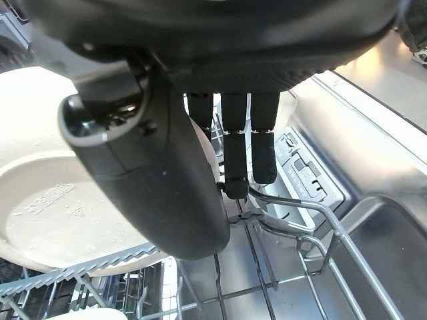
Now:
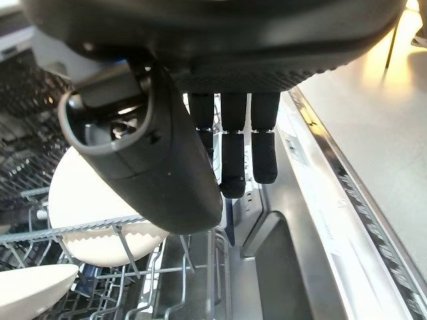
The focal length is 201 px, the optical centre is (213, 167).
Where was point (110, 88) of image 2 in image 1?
on the gripper
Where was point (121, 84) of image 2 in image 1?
on the gripper
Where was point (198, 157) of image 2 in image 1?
on the gripper
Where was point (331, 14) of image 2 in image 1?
on the gripper
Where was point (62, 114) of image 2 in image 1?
on the gripper
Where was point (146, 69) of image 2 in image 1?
on the gripper
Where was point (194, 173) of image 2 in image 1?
on the gripper
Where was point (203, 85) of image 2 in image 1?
on the gripper
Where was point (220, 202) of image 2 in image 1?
on the gripper
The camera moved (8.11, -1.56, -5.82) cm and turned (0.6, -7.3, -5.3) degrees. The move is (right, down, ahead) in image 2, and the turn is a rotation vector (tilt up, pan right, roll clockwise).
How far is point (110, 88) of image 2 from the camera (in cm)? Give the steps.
Match in image 1: it moves with the camera, so can't triangulate
Depth by eye ~ 4.6 cm
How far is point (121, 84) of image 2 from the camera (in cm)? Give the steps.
Match in image 1: it moves with the camera, so can't triangulate
Depth by eye ~ 4.6 cm
